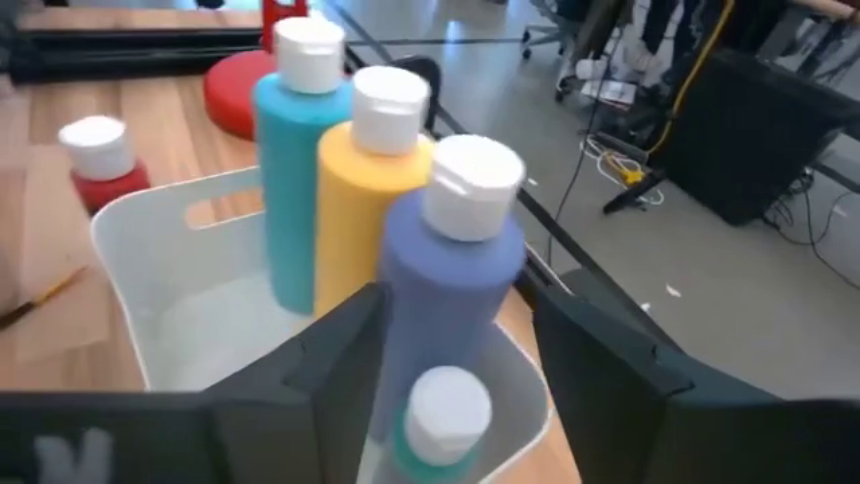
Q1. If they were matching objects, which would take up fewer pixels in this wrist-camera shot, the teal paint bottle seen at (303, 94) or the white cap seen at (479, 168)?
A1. The teal paint bottle.

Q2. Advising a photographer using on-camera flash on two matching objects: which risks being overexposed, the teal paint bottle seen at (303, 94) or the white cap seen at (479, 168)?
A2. The white cap.

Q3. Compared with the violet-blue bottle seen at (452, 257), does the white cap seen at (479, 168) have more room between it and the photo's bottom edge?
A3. Yes.

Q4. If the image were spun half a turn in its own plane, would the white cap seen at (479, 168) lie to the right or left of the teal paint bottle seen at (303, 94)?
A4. Left.

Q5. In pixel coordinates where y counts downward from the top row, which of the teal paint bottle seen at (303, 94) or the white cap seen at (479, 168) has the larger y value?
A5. The white cap.

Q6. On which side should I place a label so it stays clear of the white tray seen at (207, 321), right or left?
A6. Right.

